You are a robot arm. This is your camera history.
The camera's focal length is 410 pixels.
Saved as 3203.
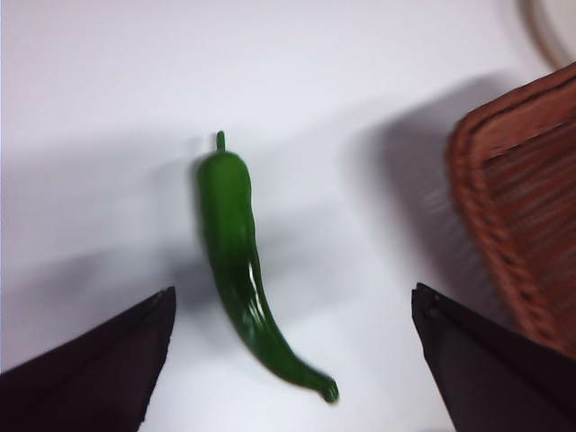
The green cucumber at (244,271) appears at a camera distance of 235 millimeters.
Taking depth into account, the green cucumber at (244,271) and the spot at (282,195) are 70 millimeters apart.
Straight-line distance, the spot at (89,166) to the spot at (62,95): 50 millimeters.
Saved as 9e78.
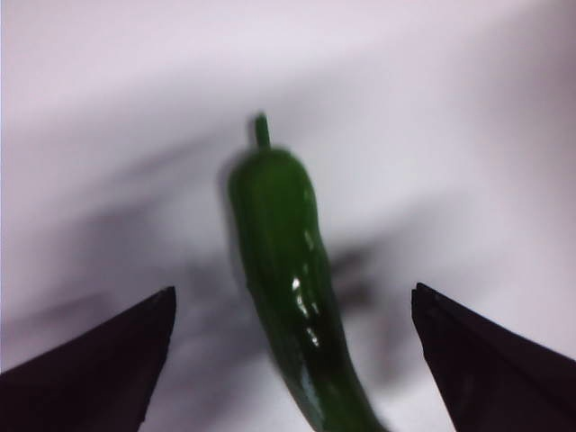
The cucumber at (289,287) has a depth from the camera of 146 millimeters.
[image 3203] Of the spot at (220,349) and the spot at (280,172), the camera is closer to the spot at (220,349).
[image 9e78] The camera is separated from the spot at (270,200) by 150 millimeters.
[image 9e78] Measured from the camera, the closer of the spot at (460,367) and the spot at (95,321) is the spot at (460,367).
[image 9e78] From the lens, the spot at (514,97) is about 195 millimeters away.
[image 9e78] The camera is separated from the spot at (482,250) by 182 millimeters.
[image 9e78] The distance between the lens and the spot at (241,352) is 108 millimeters.
